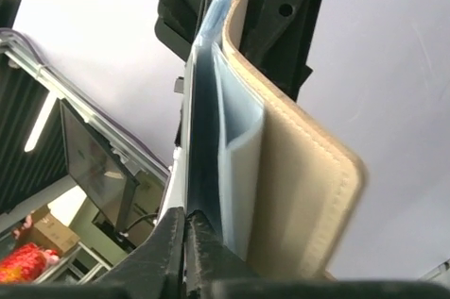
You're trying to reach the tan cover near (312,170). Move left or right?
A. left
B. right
B
